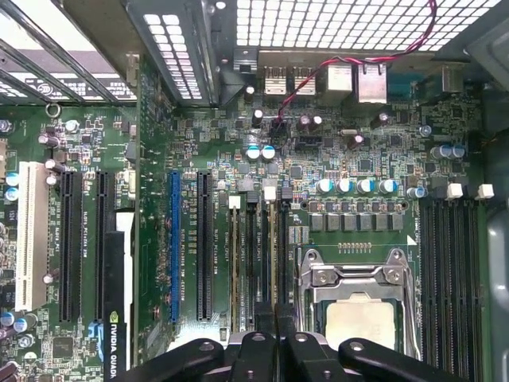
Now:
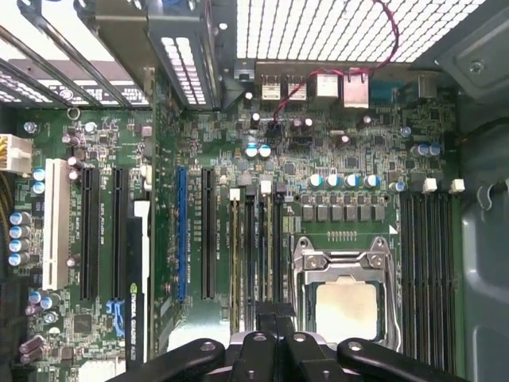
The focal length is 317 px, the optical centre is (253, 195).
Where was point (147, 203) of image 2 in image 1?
[131, 214]
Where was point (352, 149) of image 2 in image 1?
[366, 150]
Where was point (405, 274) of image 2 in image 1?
[425, 291]
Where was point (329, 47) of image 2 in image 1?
[344, 32]
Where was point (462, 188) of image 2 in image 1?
[491, 194]
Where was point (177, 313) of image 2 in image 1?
[170, 336]
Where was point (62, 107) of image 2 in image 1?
[39, 102]
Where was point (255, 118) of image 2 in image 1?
[258, 115]
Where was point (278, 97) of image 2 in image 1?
[284, 91]
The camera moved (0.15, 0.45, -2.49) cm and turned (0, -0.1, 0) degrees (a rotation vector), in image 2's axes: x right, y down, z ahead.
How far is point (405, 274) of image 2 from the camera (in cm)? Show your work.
Same point in image 1: (425, 291)
Lens distortion: small
Corrected for the turn = (425, 291) rotated by (0, 0.1, 0) degrees = (426, 291)
Parallax in x = 426 - 405 = 21 px
Pixels from centre = 426 - 253 = 173 px
Depth = (focal length * move right - pixels from centre * move ahead) / parallax = (317 * 0.15 - 173 * (-2.49)) / 21 = (47.55 - (-430.77)) / 21 = 478.32 / 21 = 22.8 cm
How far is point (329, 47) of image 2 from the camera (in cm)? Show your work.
Same point in image 1: (344, 32)
Lens distortion: small
Corrected for the turn = (344, 32) rotated by (0, 0.1, 0) degrees = (345, 32)
Parallax in x = 345 - 329 = 16 px
Pixels from centre = 345 - 253 = 92 px
Depth = (focal length * move right - pixels from centre * move ahead) / parallax = (317 * 0.15 - 92 * (-2.49)) / 16 = (47.55 - (-229.08)) / 16 = 276.63 / 16 = 17.3 cm
